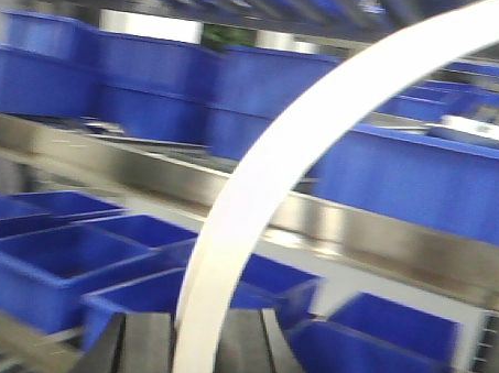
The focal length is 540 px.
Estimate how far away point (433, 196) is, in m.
0.932
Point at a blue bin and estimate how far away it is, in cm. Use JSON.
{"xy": [26, 283], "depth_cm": 135.3}
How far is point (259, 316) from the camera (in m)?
0.107
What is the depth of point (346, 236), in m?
0.985
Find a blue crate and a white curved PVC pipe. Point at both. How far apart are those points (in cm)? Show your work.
Blue crate: pixel (457, 188), depth ≈ 90.9 cm
White curved PVC pipe: pixel (328, 109), depth ≈ 9.4 cm
Difference in the image plane ≈ 43.1 cm
Depth difference = 90.9 - 9.4 = 81.5 cm
Distance = √(difference in the image plane² + depth difference²) = √(43.1² + 81.5²) = 92.2 cm
